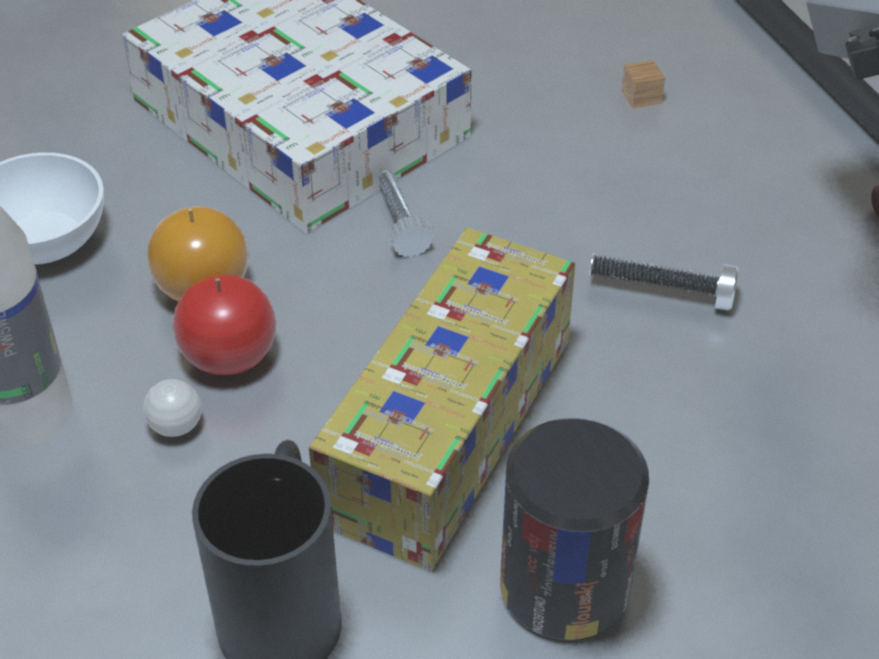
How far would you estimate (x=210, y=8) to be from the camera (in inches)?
43.50

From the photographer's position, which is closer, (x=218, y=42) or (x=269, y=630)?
(x=269, y=630)

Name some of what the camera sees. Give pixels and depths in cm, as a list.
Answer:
- cube (643, 84): 110.5 cm
- mug (267, 527): 78.1 cm

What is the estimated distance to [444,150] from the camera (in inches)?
42.55

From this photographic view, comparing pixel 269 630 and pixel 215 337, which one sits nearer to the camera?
pixel 269 630

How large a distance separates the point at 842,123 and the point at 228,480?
0.609 meters

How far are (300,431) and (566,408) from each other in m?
0.170

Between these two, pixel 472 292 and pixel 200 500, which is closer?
pixel 200 500

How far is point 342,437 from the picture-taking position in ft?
2.604

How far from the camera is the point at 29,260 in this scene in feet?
2.659

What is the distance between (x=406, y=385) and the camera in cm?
82.0

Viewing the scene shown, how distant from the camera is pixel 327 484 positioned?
806 millimetres

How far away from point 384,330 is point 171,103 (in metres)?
0.270

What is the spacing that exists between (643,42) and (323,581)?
0.625 m

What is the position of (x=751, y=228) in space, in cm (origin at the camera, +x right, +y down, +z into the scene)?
(22.4, -7.2, 102.3)

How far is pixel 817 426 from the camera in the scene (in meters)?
0.894

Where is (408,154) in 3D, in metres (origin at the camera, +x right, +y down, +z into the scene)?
(-0.023, -0.129, 1.052)

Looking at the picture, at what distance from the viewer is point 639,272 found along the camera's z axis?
96.4 cm
